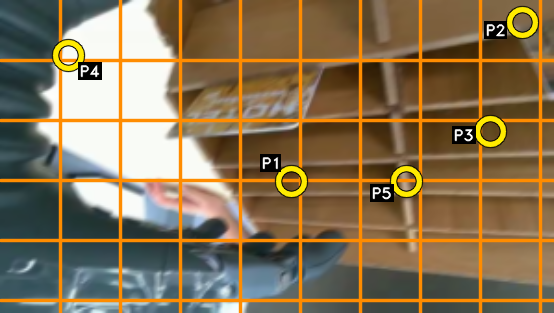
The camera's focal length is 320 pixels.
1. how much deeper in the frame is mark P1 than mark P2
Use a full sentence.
Behind mark P2, at a greater camera distance, sits mark P1, by 3.6 inches.
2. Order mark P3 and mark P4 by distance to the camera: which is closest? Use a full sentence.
Of mark P3 and mark P4, the one in front from the camera's view is mark P3.
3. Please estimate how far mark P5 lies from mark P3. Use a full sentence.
The straight-line distance between mark P5 and mark P3 is 1.6 inches.
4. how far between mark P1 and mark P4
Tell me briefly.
Straight-line distance, mark P1 to mark P4: 8.2 inches.
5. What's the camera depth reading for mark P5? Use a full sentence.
Looking through the camera, mark P5 is about 6.0 inches away.
